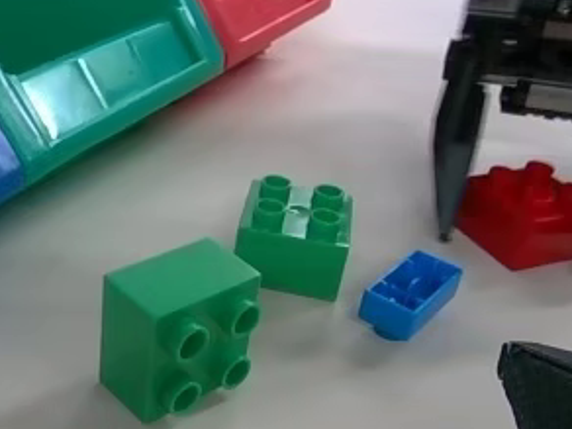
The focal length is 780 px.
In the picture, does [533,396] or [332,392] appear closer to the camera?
[533,396]

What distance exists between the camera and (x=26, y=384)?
17.3 centimetres

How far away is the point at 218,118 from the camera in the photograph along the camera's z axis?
323 mm

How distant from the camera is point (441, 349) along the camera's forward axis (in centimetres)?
21.5

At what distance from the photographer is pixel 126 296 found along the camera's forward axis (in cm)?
15.9

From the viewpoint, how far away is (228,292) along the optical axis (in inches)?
6.57

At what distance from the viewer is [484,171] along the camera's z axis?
31.3 centimetres

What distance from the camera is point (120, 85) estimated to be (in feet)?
0.828

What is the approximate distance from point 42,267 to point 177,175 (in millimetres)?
74

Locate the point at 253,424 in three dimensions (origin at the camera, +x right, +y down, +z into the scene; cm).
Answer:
(-0.8, 4.9, 17.6)

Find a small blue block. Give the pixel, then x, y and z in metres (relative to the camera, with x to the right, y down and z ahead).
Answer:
(410, 290), at (0.034, 0.022, 0.219)

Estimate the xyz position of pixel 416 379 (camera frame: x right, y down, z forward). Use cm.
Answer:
(3.3, 4.3, 20.2)

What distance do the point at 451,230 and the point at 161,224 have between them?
0.096 meters

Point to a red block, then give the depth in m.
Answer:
[527,214], 0.252 m

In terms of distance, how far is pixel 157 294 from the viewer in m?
0.160

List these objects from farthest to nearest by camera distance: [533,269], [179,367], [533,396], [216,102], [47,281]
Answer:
1. [216,102]
2. [533,269]
3. [47,281]
4. [179,367]
5. [533,396]

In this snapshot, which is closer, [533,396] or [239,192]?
[533,396]

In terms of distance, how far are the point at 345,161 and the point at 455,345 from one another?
107 mm

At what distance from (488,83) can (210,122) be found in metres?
0.106
